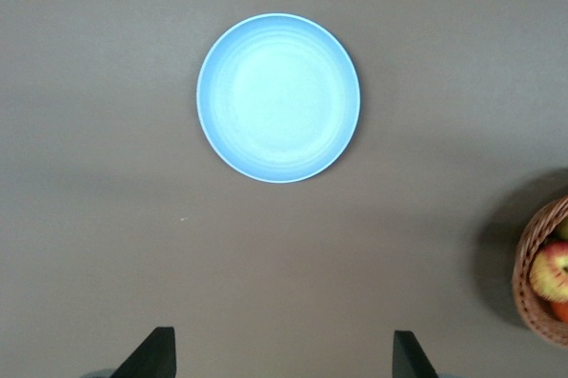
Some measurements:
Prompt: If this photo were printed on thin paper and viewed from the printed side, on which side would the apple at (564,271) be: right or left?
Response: right

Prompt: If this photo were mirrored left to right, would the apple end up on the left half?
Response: yes

